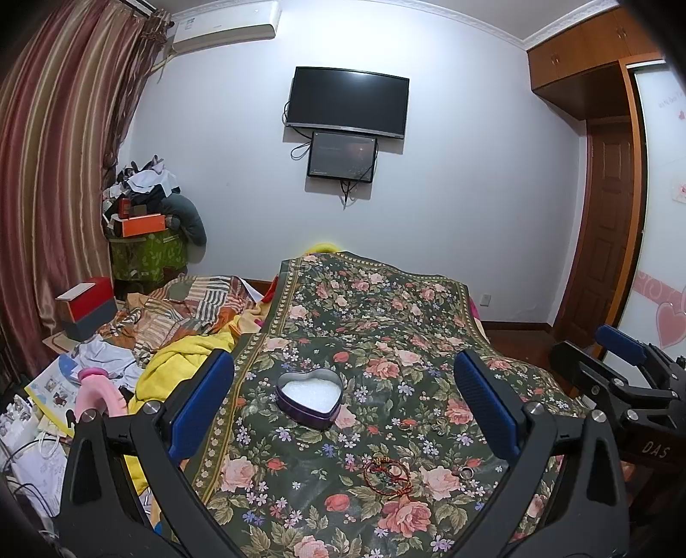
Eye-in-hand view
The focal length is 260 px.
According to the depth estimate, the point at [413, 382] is 41 centimeters from the camera.
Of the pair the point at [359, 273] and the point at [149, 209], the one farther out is the point at [149, 209].
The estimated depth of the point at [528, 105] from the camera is 135 centimeters.
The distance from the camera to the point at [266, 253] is 170 centimeters.
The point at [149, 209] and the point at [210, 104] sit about 83 centimeters from each other.
